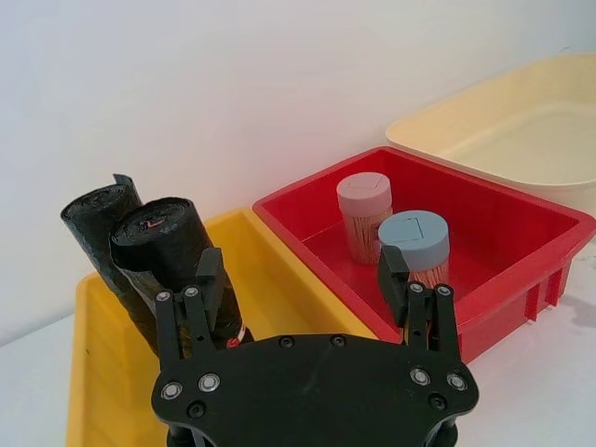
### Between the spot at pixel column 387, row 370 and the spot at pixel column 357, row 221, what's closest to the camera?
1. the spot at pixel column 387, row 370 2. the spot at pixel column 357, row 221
1

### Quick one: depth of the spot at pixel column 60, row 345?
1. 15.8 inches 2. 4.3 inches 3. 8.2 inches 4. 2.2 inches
1

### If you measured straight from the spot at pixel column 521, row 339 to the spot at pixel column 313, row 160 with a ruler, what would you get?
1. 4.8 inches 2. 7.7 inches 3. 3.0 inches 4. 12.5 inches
4

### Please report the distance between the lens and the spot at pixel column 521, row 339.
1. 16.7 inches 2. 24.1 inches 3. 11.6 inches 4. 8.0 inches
3

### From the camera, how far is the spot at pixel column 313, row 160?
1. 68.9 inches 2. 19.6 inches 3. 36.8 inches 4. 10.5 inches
2

